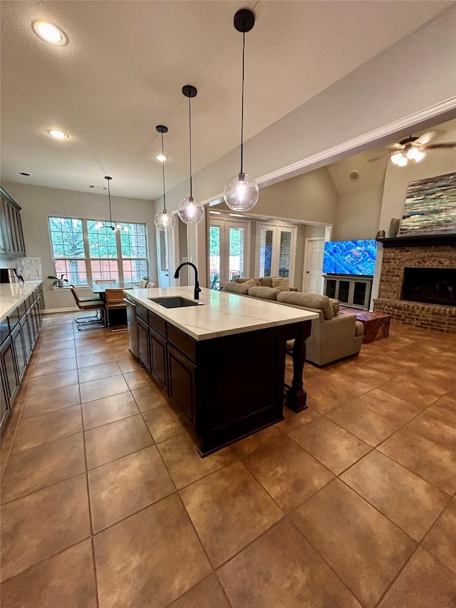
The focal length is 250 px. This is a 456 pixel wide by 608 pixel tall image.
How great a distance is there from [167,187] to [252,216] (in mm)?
2121

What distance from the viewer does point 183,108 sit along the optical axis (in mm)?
2633

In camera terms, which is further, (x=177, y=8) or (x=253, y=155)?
(x=253, y=155)

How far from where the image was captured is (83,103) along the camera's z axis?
2541mm

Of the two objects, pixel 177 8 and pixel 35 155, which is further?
pixel 35 155

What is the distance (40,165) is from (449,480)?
6418 millimetres

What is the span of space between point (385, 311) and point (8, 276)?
7.32 metres

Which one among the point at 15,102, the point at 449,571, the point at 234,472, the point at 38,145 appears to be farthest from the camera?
the point at 38,145

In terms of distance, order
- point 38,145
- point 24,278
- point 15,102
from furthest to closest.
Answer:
point 24,278, point 38,145, point 15,102

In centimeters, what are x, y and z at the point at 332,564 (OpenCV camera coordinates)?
(46, 116, 109)

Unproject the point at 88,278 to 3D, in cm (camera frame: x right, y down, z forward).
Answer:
(-361, -66, 639)

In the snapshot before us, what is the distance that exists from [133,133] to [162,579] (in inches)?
161

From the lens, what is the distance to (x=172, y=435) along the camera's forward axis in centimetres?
190

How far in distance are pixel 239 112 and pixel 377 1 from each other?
4.74ft

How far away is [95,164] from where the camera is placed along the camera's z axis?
421 centimetres

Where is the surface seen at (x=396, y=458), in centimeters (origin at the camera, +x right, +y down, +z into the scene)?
(114, 105, 167)

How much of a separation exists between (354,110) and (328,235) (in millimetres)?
5742

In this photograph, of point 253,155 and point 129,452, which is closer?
point 129,452

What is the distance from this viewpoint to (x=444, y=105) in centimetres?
165

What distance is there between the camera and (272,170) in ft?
9.89

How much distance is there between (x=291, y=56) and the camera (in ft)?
6.38

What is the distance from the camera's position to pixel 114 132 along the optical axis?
10.3 ft

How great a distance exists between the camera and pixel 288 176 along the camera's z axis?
117 inches
